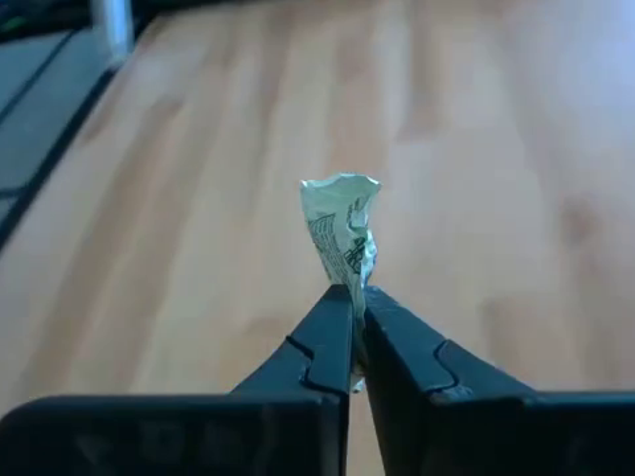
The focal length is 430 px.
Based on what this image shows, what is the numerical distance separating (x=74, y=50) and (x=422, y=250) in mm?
500

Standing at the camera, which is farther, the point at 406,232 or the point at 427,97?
the point at 427,97

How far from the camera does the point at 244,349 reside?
0.224 m

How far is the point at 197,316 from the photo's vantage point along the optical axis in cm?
24.2

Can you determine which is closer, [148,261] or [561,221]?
[561,221]

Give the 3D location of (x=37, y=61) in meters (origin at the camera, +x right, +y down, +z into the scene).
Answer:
(-0.336, -0.212, 0.515)

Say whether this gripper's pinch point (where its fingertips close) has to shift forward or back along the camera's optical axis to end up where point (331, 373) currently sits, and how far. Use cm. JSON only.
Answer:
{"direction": "back", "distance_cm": 4.5}

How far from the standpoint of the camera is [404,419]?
0.233ft

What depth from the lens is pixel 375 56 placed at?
37.7cm

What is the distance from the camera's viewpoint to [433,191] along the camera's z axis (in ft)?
0.875

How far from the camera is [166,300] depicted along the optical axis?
253mm

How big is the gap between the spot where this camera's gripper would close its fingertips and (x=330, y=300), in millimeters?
16

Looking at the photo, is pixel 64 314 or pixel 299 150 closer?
pixel 64 314

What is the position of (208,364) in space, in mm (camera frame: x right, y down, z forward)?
(-56, 65, 222)

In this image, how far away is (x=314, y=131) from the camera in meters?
0.325

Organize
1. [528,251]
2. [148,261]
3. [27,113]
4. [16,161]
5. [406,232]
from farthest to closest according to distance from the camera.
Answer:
1. [27,113]
2. [16,161]
3. [148,261]
4. [406,232]
5. [528,251]

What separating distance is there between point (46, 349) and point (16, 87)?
1.226ft

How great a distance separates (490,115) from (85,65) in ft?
1.436

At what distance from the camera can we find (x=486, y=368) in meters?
0.066

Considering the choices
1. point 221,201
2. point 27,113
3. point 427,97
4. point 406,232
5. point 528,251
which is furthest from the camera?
point 27,113

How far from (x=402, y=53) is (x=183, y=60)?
22.6cm

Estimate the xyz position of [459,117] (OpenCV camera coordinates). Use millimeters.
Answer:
(102, -86, 305)

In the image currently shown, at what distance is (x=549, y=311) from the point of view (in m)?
0.205

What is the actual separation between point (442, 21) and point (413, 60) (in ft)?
0.223

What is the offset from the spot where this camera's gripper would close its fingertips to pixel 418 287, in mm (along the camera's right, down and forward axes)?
(42, 8, 118)

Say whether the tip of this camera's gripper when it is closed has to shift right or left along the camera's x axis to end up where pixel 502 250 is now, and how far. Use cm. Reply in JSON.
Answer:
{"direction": "right", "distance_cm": 8.8}

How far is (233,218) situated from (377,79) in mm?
172
